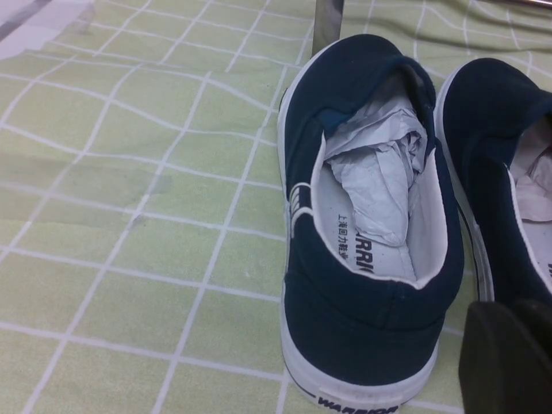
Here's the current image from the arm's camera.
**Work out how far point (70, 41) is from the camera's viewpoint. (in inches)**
about 16.4 inches

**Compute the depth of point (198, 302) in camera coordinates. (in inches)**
about 10.1 inches

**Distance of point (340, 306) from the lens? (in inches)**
about 7.0 inches

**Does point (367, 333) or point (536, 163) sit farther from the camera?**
point (536, 163)

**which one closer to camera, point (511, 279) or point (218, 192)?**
point (511, 279)

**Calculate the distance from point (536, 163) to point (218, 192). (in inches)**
about 7.2 inches

